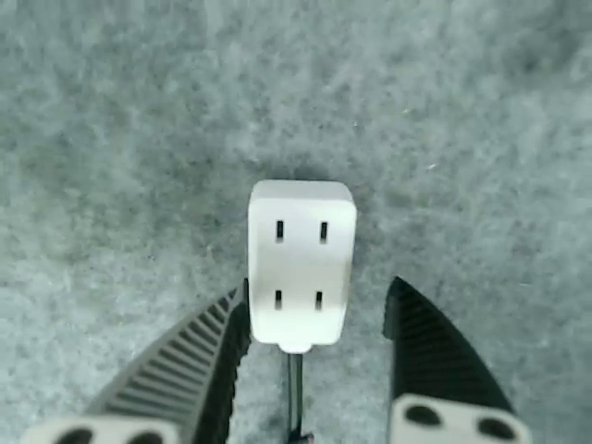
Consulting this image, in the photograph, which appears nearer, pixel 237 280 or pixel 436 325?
pixel 436 325

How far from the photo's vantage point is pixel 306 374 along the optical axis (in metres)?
0.176

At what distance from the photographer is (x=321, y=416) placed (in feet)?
0.610

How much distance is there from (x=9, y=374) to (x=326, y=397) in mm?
140

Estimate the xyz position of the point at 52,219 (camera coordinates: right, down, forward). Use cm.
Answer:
(-8.8, -0.2, 15.2)

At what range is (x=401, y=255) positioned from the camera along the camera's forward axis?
0.152m

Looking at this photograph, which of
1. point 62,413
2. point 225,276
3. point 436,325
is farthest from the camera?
point 62,413

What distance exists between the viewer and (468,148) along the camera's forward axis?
13.6 cm

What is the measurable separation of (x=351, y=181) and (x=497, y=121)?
0.160ft

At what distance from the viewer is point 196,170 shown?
142 millimetres

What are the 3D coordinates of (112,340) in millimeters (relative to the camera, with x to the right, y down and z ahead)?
(-76, 48, 174)

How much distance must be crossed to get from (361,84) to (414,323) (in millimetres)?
73

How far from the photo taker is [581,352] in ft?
0.546

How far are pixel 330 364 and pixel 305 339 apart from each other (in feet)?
0.145

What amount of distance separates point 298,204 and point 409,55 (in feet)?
0.185

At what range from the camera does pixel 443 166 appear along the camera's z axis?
0.138 m

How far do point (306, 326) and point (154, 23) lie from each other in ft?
0.341

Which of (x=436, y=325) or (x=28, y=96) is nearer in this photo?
(x=436, y=325)

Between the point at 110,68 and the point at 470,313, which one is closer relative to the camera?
the point at 110,68

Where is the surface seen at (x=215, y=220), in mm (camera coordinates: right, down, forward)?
(-28, -1, 150)

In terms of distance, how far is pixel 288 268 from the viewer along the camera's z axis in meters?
0.128

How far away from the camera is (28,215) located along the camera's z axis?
15.2 centimetres

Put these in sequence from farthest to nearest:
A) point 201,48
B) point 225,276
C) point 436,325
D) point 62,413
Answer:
point 62,413, point 225,276, point 201,48, point 436,325
